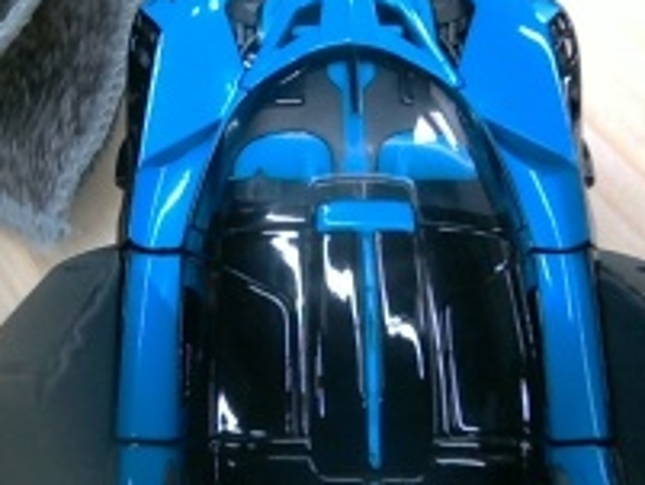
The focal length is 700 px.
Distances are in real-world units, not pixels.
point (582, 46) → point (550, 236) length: 15.8 centimeters
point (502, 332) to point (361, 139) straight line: 2.9 centimeters
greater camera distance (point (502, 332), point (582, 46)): point (582, 46)
